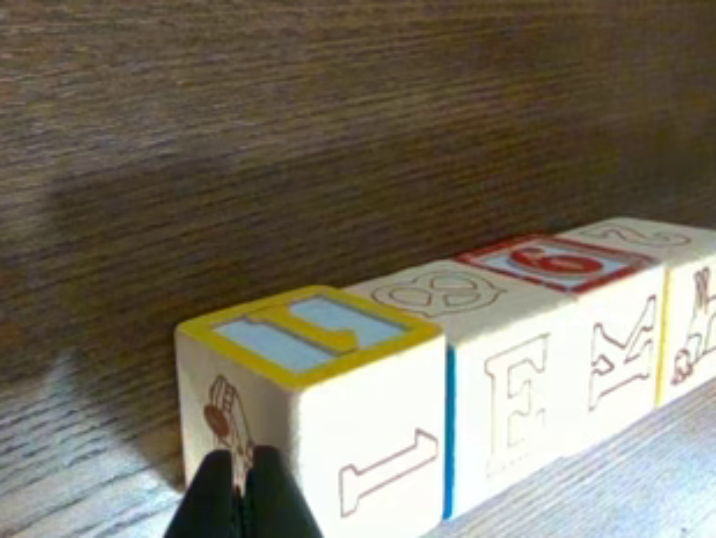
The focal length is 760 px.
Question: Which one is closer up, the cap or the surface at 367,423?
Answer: Not visible.

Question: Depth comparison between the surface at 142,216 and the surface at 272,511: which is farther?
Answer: The surface at 142,216.

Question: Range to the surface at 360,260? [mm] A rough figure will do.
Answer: 139 mm.

